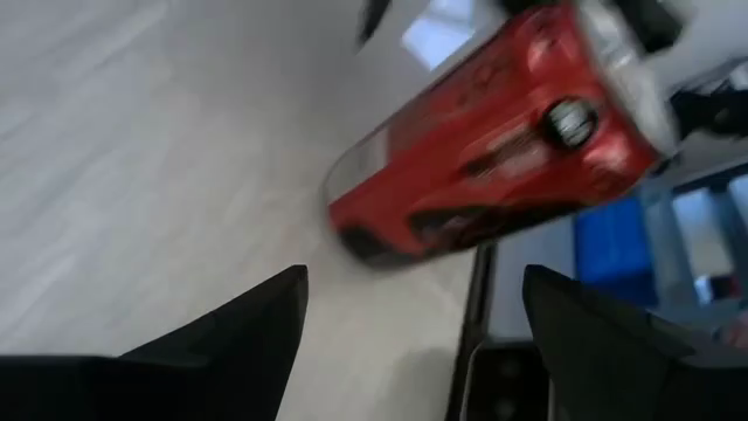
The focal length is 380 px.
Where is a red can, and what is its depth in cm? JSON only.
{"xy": [535, 133], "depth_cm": 10.1}
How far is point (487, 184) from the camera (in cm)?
11.5
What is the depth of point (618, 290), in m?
2.11
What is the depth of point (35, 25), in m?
0.13
